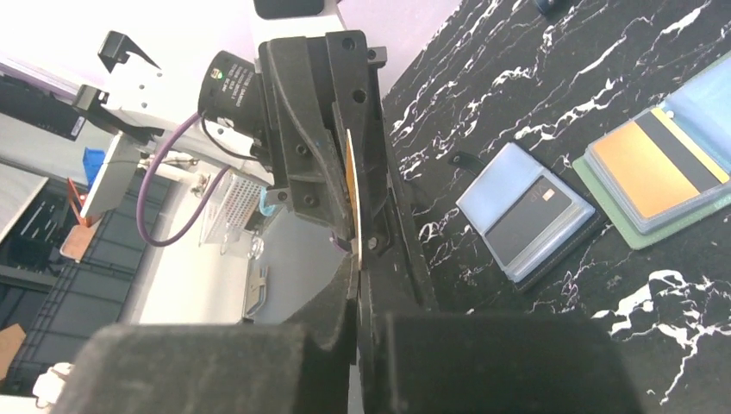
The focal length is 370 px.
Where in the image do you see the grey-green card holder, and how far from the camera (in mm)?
(638, 237), 286 mm

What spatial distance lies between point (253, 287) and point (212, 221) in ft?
1.030

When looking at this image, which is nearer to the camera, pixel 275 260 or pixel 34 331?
pixel 275 260

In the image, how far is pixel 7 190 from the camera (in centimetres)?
247.6

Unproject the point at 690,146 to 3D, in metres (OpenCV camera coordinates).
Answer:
(0.239, -0.048, 0.273)

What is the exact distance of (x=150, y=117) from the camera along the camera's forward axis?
1.243 ft

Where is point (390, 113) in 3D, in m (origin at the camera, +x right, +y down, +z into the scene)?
(0.046, -0.187, 0.719)

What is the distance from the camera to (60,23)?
2.092ft

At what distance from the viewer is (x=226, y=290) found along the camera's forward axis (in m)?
2.074

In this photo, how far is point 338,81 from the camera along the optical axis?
200 millimetres

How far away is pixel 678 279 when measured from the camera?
261 mm

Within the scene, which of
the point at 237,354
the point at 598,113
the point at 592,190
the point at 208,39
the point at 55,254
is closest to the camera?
the point at 237,354

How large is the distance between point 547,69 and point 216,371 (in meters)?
0.493

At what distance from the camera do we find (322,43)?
212 mm

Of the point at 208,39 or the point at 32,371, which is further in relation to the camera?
the point at 32,371

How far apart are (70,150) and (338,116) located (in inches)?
138.73

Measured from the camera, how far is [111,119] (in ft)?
1.314

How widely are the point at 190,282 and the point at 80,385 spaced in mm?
2373
